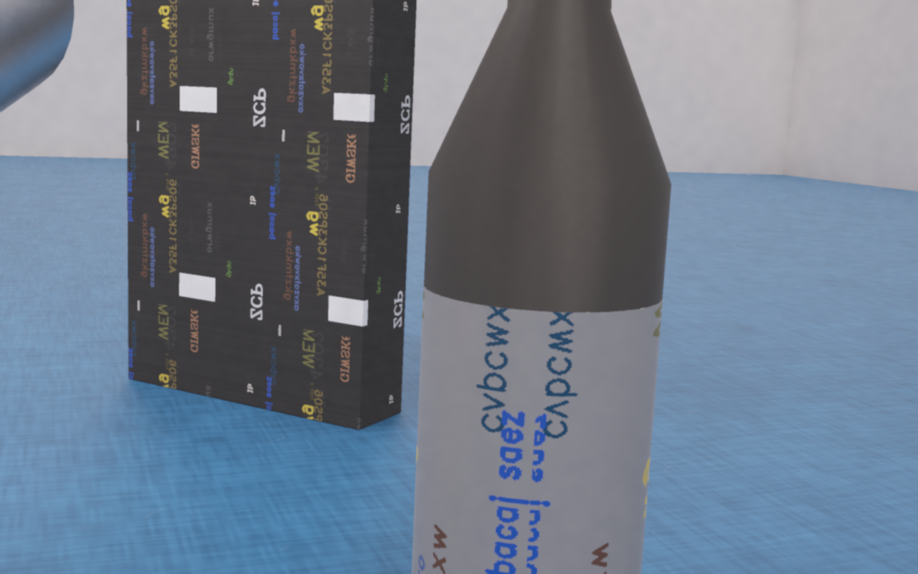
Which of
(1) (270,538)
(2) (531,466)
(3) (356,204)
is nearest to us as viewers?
(2) (531,466)

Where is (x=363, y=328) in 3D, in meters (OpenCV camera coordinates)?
(-0.060, 0.026, 0.675)

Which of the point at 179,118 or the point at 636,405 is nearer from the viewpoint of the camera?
the point at 636,405

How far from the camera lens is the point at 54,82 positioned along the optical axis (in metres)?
3.122

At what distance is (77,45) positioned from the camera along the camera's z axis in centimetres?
312.7

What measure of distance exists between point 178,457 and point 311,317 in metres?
0.126

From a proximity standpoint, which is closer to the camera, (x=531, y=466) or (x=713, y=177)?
(x=531, y=466)

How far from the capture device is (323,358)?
69.2 centimetres

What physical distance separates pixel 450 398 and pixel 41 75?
0.153m

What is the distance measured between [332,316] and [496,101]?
15.25 inches

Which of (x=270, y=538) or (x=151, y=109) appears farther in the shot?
(x=151, y=109)

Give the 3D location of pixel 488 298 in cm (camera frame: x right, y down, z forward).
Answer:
(0.9, 0.3, 31.2)

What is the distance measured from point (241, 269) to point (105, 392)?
0.134 m

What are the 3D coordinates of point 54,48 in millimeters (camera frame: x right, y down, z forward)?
(-82, -48, 218)

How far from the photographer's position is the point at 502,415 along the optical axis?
315mm

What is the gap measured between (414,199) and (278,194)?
1642 mm

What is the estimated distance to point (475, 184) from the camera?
0.310 metres

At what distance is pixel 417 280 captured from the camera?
1269mm

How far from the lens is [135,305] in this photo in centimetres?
76.8

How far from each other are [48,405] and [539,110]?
0.513 meters

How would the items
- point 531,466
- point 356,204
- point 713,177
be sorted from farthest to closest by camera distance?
point 713,177, point 356,204, point 531,466

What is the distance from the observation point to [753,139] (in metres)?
3.992

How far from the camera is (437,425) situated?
1.086 feet
